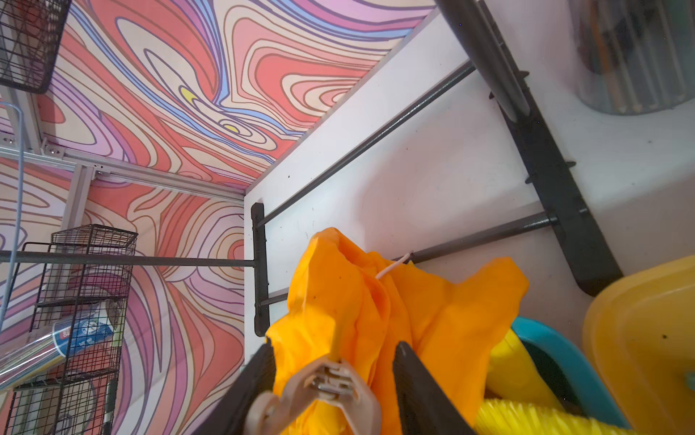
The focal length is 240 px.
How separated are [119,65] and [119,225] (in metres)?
0.362

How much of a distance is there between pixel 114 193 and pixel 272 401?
773 millimetres

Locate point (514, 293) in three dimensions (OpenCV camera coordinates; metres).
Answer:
(0.122, 0.048, 0.166)

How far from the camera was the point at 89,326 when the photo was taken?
0.416 metres

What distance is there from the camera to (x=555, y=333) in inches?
5.62

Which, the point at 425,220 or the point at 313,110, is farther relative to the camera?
the point at 313,110

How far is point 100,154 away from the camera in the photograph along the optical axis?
589 mm

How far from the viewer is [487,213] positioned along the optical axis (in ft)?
0.887

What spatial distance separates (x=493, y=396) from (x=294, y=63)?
1.638 feet

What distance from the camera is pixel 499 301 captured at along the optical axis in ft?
0.536

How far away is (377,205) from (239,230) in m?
0.576

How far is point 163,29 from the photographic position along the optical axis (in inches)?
14.69

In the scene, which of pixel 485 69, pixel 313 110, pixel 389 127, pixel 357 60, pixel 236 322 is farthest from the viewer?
pixel 236 322

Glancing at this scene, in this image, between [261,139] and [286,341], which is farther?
[261,139]

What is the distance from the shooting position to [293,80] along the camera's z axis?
47.4 centimetres

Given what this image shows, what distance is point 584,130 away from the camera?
0.223 meters

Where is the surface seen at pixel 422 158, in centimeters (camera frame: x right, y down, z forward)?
(12.1, -7.7, 34.0)
